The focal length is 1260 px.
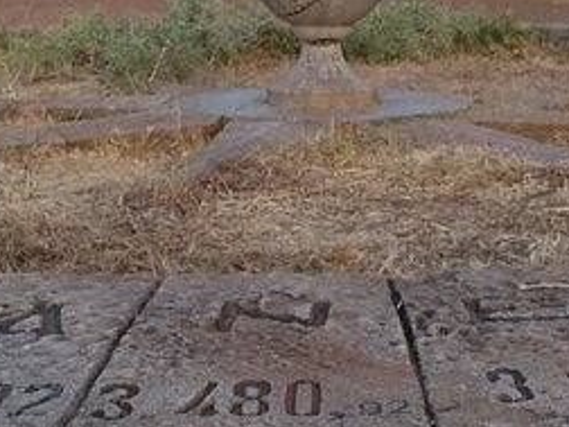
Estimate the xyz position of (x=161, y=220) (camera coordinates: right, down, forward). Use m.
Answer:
(-0.43, 0.02, 4.43)

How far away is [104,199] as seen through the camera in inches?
189

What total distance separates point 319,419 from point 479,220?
7.96ft

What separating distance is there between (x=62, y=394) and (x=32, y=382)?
0.09 metres

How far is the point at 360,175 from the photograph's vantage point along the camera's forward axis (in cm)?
521

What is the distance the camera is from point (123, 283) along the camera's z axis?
2.77 metres

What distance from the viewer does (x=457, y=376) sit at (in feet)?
7.24

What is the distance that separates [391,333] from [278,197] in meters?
2.38

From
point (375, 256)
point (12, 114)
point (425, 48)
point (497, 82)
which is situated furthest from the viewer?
point (425, 48)

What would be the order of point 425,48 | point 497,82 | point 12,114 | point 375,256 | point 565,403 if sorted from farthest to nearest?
point 425,48 → point 497,82 → point 12,114 → point 375,256 → point 565,403

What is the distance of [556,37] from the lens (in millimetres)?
9798

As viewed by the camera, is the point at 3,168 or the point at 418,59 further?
the point at 418,59

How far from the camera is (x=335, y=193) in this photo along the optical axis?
16.0 feet

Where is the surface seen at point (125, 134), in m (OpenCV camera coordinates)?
(-0.74, -0.37, 5.87)

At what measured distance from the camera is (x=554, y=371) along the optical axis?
2213 mm

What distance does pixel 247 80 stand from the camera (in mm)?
8266

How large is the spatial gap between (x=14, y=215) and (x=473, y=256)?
1.55m

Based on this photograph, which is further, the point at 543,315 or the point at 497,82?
the point at 497,82

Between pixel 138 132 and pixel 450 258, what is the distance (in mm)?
2400

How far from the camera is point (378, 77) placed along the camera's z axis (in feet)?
27.4

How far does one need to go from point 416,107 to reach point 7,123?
6.87 ft

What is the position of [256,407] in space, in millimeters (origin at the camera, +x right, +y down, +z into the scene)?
(-46, 320, 2090)

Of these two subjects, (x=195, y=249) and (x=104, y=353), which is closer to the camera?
(x=104, y=353)
